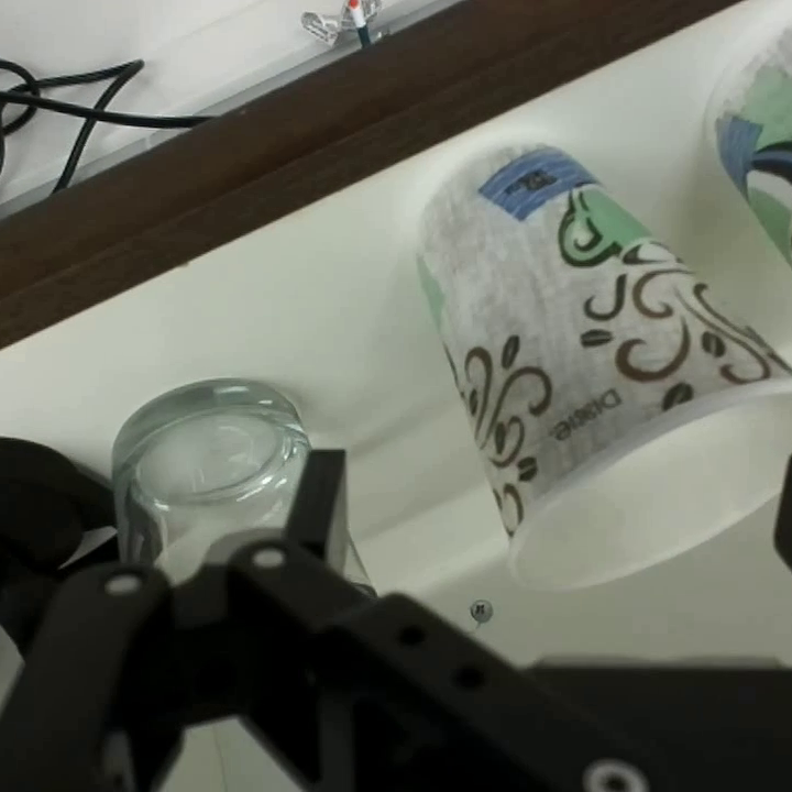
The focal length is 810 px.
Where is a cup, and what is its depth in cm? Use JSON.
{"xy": [646, 414], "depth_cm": 17.2}
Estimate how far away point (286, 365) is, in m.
0.285
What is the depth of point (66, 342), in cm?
24.2
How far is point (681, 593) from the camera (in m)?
0.442
